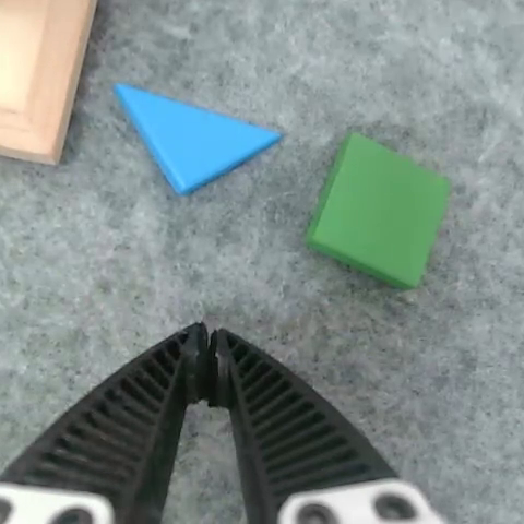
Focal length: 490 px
Set the gripper width for the green square: how wide is it? Use inches. Just the number.
1.4

Give the depth of the blue triangle relative to the camera. Use inches. Just the number.
5.3

